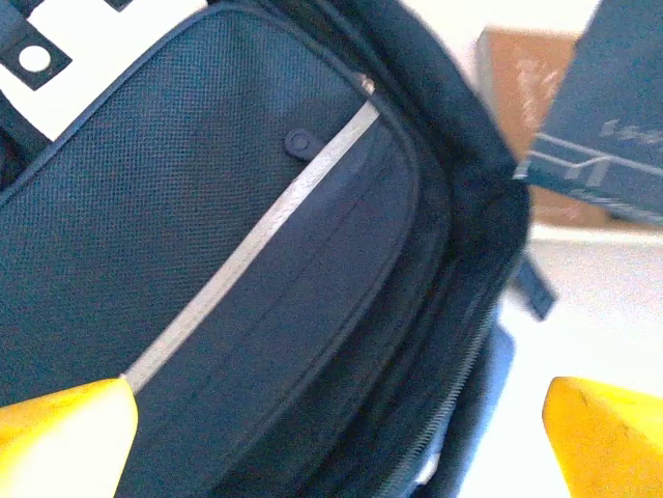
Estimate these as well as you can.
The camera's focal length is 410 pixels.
- depth reading for the surface at [126, 99] (millimetres): 190
- the surface at [603, 334] camera range (millimetres): 256
- Euclidean distance the surface at [126, 99] to the surface at [254, 361] (millimetres): 135
- the surface at [64, 352] observed depth (millimetres): 166
- the surface at [393, 131] z distance from camera (millimetres): 199
- the surface at [425, 426] camera depth (millimetres): 162
